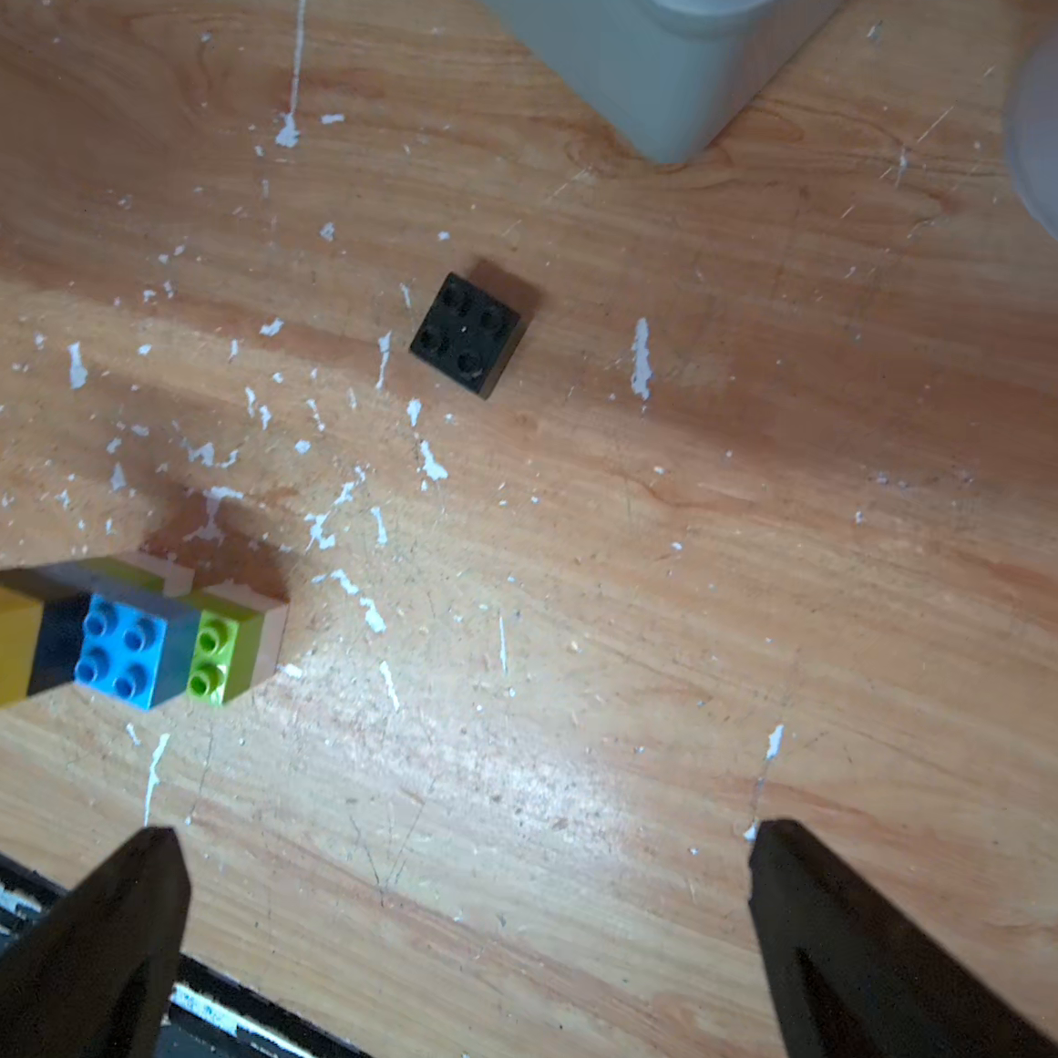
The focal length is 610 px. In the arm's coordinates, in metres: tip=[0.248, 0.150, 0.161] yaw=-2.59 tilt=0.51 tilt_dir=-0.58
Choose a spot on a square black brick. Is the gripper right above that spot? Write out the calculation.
Square black brick: at (469, 332)
Where the gripper would land: (557, 642)
Gap right in the picture ≈ -0.031 m
Gap up in the picture ≈ 0.110 m
Picture right, in the arm's axes = (cos(yaw), sin(yaw)) = (cos(-2.59), sin(-2.59)) = (-0.852, -0.524)
Picture up, in the arm's axes = (-sin(yaw), cos(yaw)) = (0.524, -0.852)
Move = gap right × picture right + gap up × picture up = -0.031 × (-0.852, -0.524) + 0.110 × (0.524, -0.852) = (0.084, -0.077) m
New position = tip + move = (0.248, 0.150) + (0.084, -0.077) = (0.332, 0.073) m
Distance to move = √(0.084² + (-0.077)²) = 0.114 m
Lined up (within 0.02 m)? 0.114 ≥ 0.02, so no
